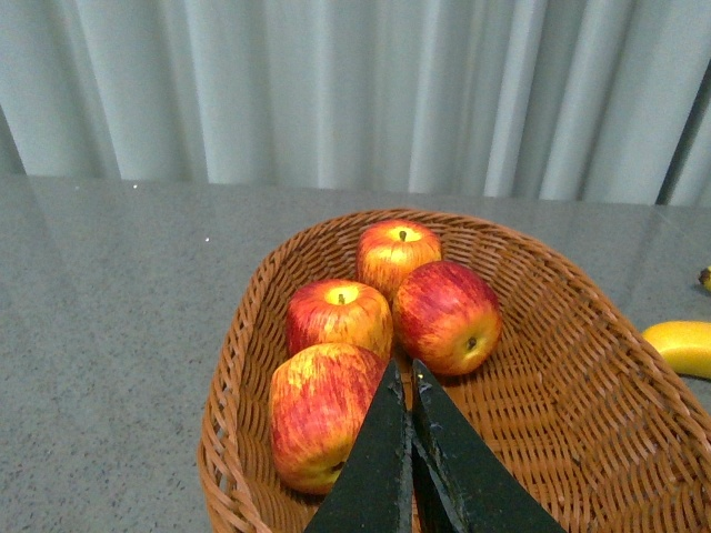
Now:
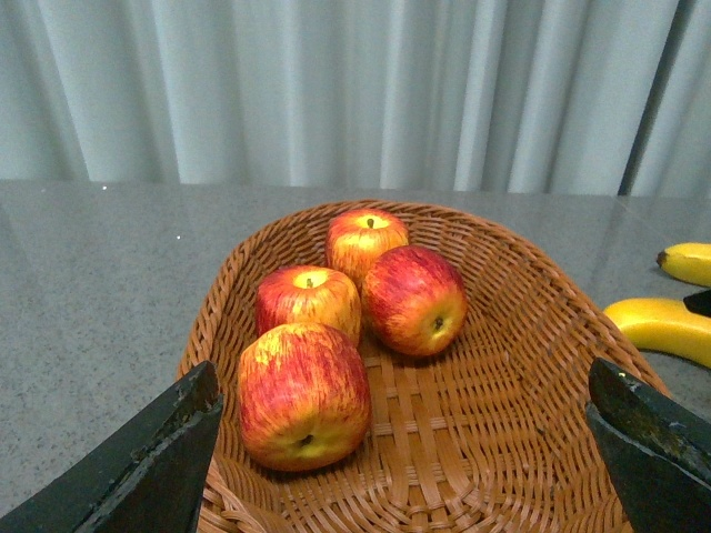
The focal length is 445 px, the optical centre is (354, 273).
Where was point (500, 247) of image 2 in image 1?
[535, 262]
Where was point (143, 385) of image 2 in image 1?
[173, 394]
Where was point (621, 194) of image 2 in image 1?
[659, 204]
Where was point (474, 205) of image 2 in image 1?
[505, 212]
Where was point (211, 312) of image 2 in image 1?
[242, 326]
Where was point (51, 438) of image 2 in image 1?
[84, 444]
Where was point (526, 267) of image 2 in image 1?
[562, 285]
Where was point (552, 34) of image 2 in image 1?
[593, 37]
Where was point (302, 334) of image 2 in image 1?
[336, 357]
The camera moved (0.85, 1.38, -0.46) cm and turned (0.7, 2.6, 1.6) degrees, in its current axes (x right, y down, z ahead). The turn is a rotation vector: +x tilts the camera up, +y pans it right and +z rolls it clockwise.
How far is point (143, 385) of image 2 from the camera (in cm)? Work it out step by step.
Same point in image 1: (173, 394)
Lens distortion: small
Corrected for the turn = (173, 394) rotated by (-0.7, -2.6, -1.6) degrees = (152, 408)
Parallax in y = 408 - 385 = 23 px
Pixels from centre = 408 - 273 = 135 px
Depth = (focal length · move down - pixels from centre · move ahead) / parallax = (445 · 1.38 - 135 · (-0.46)) / 23 = (614.1 - (-62.1)) / 23 = 676.2 / 23 = 29.4 cm
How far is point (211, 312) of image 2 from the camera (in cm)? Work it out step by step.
Same point in image 1: (242, 326)
Lens distortion: small
Corrected for the turn = (242, 326) rotated by (-0.7, -2.6, -1.6) degrees = (222, 336)
Parallax in y = 336 - 312 = 24 px
Pixels from centre = 336 - 273 = 63 px
Depth = (focal length · move down - pixels from centre · move ahead) / parallax = (445 · 1.38 - 63 · (-0.46)) / 24 = (614.1 - (-28.98)) / 24 = 643.08 / 24 = 26.8 cm
